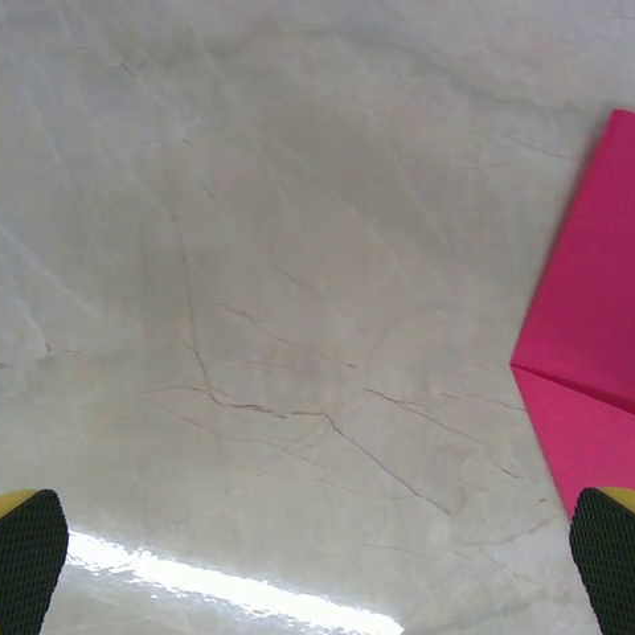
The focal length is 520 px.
[INFO] left/right shift for the paper near (627, 363): right 11.8 cm
[INFO] end effector approach distance the paper near (627, 363): 9.9 cm
